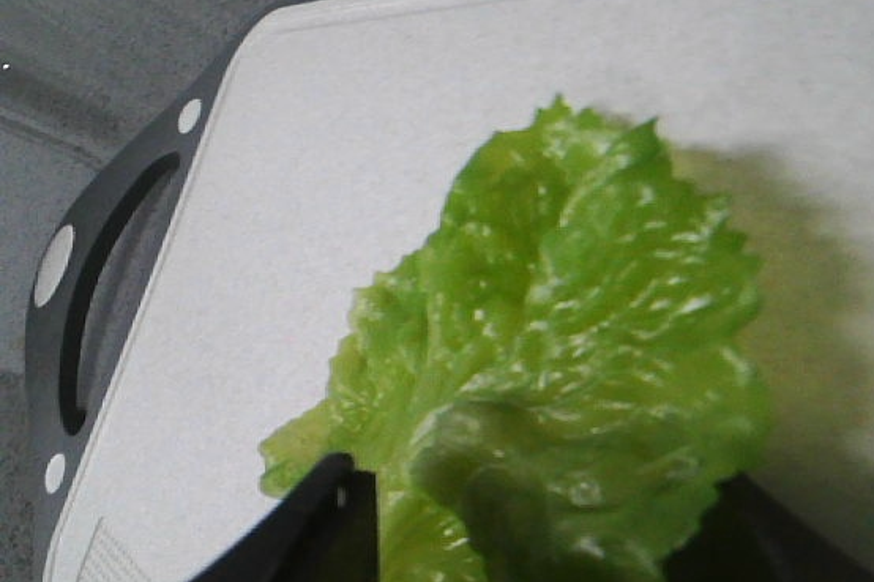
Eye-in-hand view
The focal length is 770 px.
> Camera distance of the lettuce? Tell me briefly.
The camera is separated from the lettuce by 12.7 cm.
> Relative to the gripper's current aim, how far over and up or down is the lettuce? Use a full sentence.
In the plane at right angles to the fingers, the tool must move to align with the lettuce by 0.4 cm to the right and 1.1 cm up.
